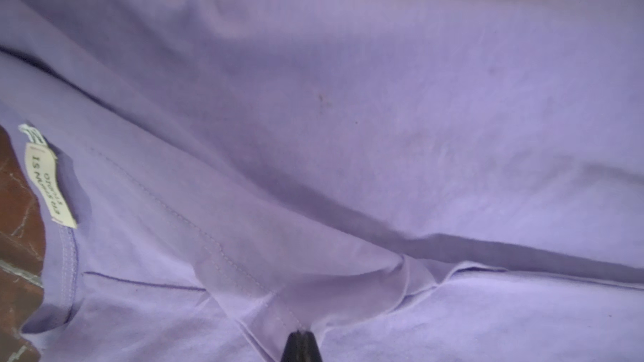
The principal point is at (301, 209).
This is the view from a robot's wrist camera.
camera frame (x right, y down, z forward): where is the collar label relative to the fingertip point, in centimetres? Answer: (-12.1, -6.3, 2.1)
